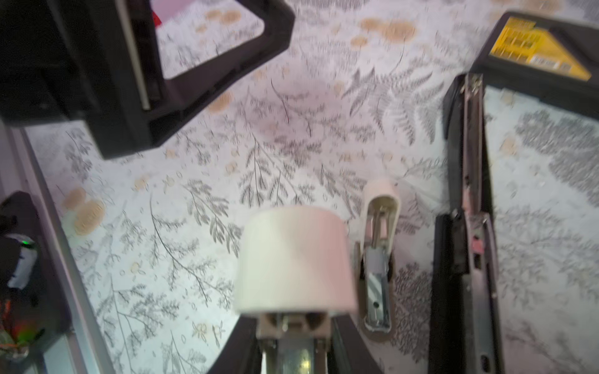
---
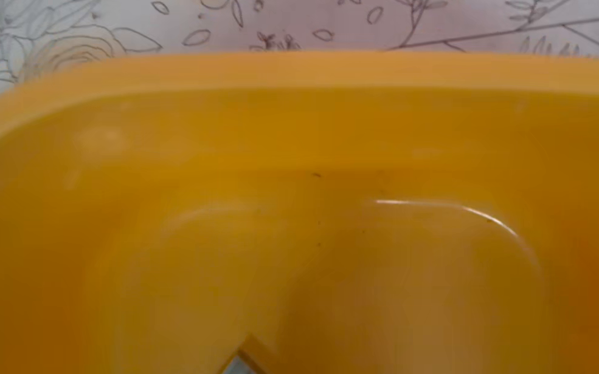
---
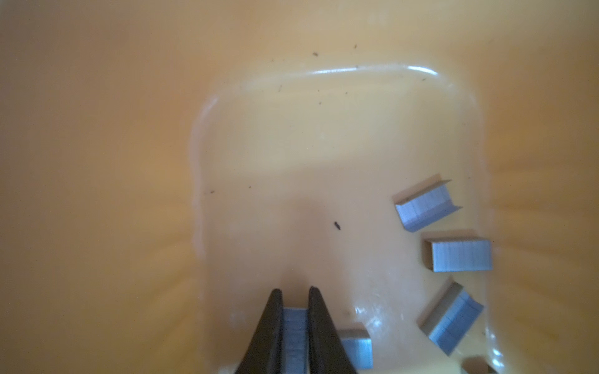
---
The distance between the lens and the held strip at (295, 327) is 8.6 centimeters.
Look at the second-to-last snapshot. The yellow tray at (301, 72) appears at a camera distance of 6.1 centimeters.
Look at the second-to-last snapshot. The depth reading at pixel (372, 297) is 11.9 centimeters.
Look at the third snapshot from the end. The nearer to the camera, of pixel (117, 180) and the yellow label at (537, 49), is the yellow label at (537, 49).
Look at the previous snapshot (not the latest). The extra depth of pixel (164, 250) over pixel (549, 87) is 5.7 centimeters.
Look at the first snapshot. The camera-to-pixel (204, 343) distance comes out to 17.6 centimeters.
